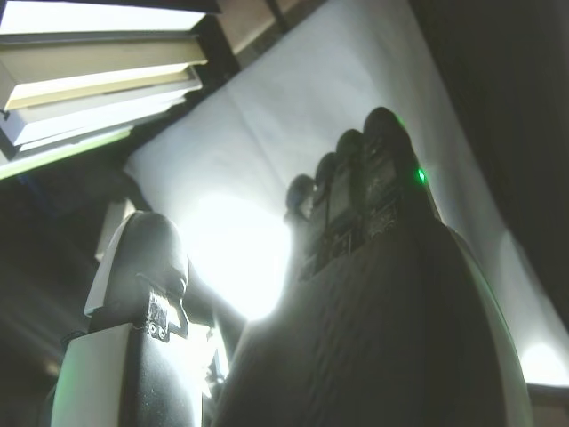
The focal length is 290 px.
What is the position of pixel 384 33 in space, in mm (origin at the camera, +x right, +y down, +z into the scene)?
(80, -194, 291)

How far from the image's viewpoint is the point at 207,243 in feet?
1.859

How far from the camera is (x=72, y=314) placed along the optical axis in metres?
0.724

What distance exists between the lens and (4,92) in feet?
0.491

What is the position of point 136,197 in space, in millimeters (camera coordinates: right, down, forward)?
(-342, -59, 595)

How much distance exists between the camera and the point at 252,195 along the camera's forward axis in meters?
0.456

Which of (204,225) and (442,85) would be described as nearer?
(442,85)

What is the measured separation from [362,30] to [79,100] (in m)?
0.253

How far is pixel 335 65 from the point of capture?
0.311 m

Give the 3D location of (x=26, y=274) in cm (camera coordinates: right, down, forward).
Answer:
(-60.5, 10.3, 62.3)

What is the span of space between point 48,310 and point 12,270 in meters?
0.130

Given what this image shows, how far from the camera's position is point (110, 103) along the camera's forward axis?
0.209 meters

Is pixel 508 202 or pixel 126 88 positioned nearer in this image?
pixel 126 88

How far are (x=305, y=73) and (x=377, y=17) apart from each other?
89mm

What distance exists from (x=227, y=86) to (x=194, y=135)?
103 millimetres

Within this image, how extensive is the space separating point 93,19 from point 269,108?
8.80 inches

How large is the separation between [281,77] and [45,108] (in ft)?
0.777

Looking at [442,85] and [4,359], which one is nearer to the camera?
[442,85]

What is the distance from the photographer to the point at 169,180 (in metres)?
0.522

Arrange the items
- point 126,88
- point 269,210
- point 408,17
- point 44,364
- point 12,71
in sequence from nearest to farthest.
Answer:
point 12,71 → point 126,88 → point 408,17 → point 269,210 → point 44,364

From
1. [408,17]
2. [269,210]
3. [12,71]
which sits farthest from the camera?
[269,210]

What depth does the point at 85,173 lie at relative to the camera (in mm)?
544

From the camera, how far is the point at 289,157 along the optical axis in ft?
1.294
